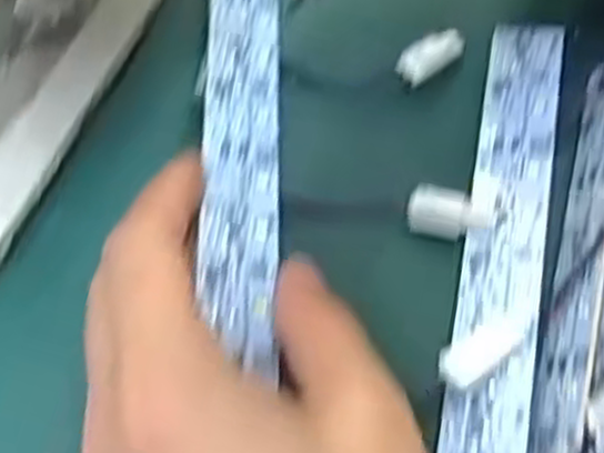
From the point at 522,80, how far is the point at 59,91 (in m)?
0.156

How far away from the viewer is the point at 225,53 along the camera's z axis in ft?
0.912

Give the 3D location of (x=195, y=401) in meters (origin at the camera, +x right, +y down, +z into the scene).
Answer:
(-0.022, 0.036, 0.189)

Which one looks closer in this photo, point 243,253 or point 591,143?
point 243,253

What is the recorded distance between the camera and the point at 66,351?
267mm

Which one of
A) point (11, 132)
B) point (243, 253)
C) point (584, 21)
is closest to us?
point (243, 253)

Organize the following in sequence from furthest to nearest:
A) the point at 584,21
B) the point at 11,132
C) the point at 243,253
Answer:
1. the point at 584,21
2. the point at 11,132
3. the point at 243,253

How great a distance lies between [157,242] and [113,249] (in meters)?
0.011

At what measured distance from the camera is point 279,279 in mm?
250

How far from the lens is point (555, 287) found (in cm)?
27.9

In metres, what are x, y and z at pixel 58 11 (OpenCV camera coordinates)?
(-0.082, -0.072, 0.286)

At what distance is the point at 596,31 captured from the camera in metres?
0.328

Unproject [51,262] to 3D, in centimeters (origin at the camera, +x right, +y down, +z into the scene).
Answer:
(-7.7, 1.1, 27.1)

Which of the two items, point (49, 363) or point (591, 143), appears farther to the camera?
point (591, 143)

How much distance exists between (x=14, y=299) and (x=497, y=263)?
14.7 cm

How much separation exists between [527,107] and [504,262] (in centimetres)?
5.6

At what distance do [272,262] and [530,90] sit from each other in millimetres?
111

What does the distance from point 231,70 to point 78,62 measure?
0.053m

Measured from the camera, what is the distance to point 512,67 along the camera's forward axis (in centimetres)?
30.0

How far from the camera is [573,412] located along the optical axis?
252 mm

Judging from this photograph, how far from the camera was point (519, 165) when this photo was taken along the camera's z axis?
285 millimetres

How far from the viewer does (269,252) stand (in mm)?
252
